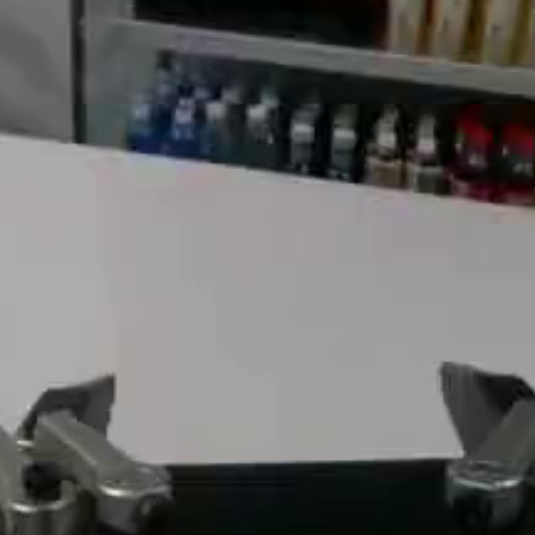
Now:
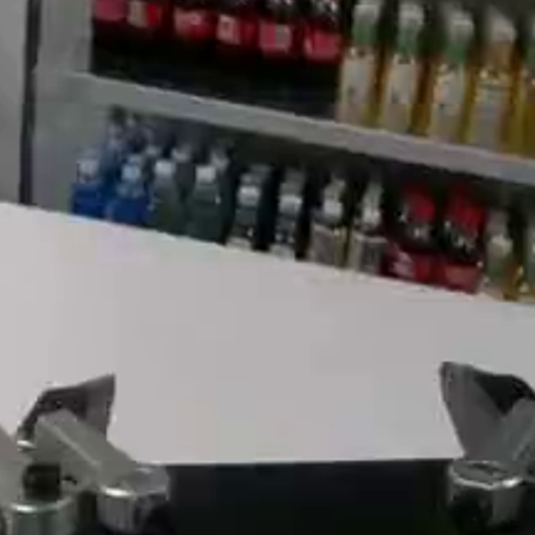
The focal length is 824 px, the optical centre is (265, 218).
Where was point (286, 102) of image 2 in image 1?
[333, 36]
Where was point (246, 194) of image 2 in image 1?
[298, 131]
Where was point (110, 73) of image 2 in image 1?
[156, 17]
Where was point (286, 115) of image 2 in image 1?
[334, 48]
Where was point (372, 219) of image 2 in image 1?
[427, 149]
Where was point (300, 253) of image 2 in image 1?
[356, 188]
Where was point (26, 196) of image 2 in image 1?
[79, 141]
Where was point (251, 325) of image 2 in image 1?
[320, 251]
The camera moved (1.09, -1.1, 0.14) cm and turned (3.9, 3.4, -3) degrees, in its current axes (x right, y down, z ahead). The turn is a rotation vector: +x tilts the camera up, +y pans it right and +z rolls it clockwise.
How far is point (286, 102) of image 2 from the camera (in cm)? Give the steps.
Match in image 1: (333, 36)
Lens distortion: small
Corrected for the turn = (333, 36) rotated by (-3.9, -3.4, 3) degrees = (291, 97)
Parallax in x = 291 - 286 = 5 px, too small to triangulate
Depth by eye ≈ 135.4 cm
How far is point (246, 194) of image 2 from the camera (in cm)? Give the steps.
Match in image 1: (298, 131)
Lens distortion: small
Corrected for the turn = (298, 131) rotated by (-3.9, -3.4, 3) degrees = (252, 188)
Parallax in x = 252 - 246 = 6 px, too small to triangulate
Depth by eye ≈ 141.4 cm
